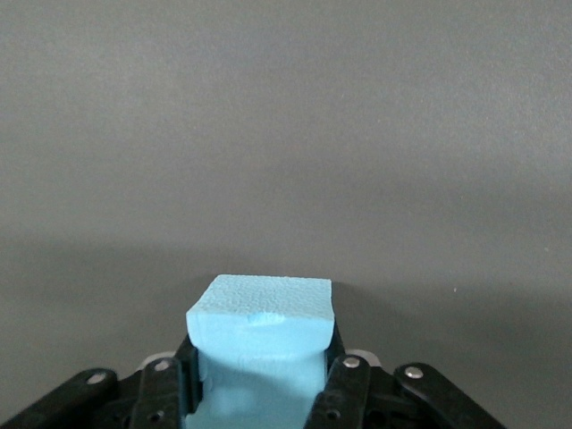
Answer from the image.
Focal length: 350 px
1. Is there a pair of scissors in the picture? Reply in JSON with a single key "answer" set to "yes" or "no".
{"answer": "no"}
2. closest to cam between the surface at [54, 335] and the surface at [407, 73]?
I'd say the surface at [407, 73].
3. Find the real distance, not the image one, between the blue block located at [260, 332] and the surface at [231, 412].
Around 3.6 cm.
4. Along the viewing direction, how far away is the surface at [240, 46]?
It's roughly 18.1 cm from the lens.
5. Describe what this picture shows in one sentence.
A black gripper with visible screws holds a light blue block in front of a plain grey surface.
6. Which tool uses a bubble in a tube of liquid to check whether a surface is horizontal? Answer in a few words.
A spirit level
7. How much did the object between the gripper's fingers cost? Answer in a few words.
Can't tell from the photo.
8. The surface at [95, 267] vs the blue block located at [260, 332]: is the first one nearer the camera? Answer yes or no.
No
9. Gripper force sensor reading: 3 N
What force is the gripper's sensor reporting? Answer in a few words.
3 N
